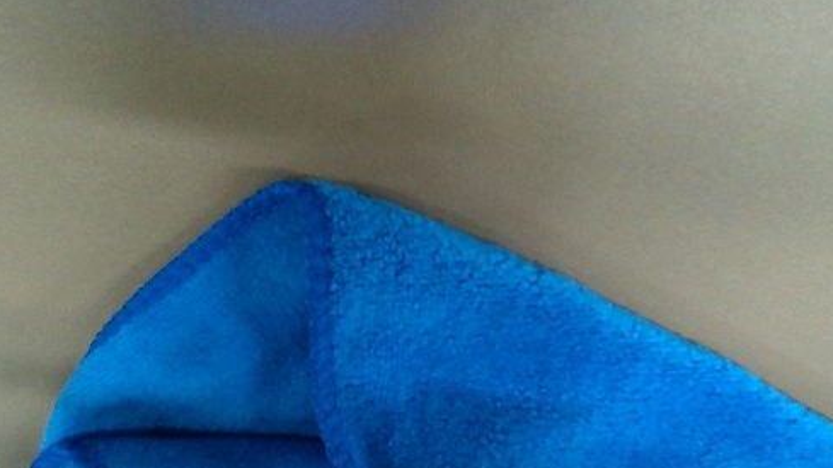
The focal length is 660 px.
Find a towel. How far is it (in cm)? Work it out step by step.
Location: (537, 410)
Edge pixels: (51, 412), (821, 418)
Span in pixels = √((821 − 51)² + (418 − 412)²) = 770 px
Real span ≈ 18.6 cm
Distance from the camera = focal length × real span ÷ span in pixels = 660 × 18.6 ÷ 770 = 15.9 cm
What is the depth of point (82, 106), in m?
0.128
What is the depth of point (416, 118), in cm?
13.1
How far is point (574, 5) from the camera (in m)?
0.122
